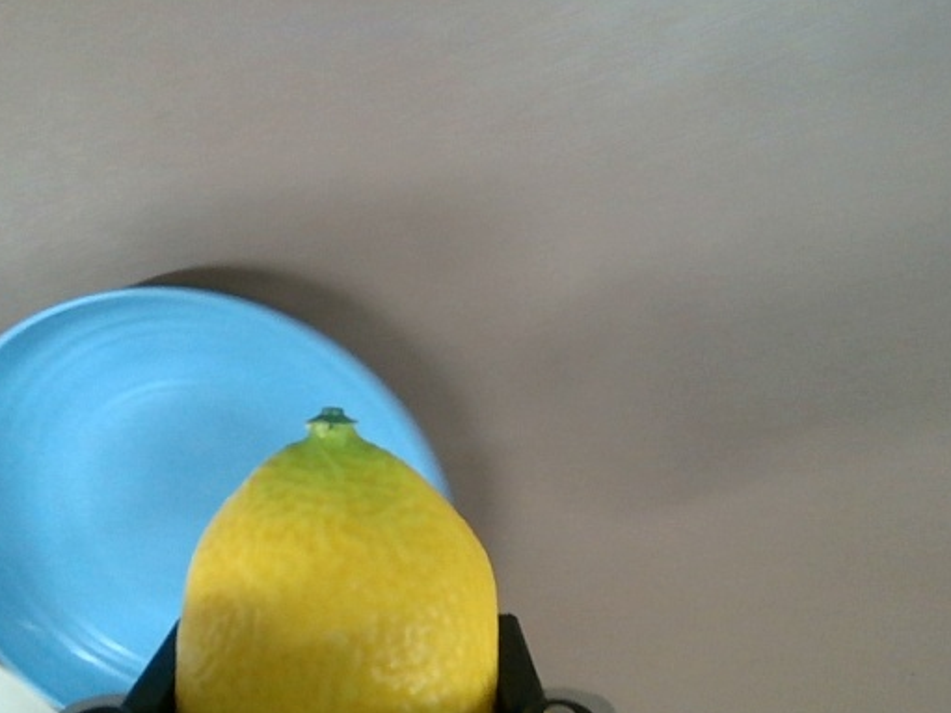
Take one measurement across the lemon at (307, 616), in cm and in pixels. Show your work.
Physical size ≈ 5.9 cm
Opposite edges: (181, 616), (497, 616)
Size in pixels = 497 - 181 = 316 px
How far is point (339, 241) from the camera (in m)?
0.25
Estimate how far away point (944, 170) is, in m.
0.22
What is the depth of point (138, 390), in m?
0.26
